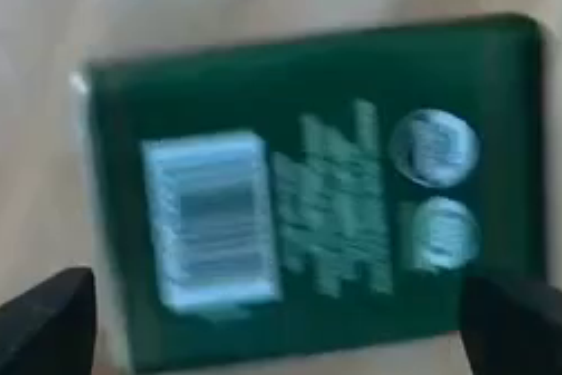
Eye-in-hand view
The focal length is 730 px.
**Jaw opening for the green rectangular tin at <315, 188>?**
Approx. 7.8 centimetres.

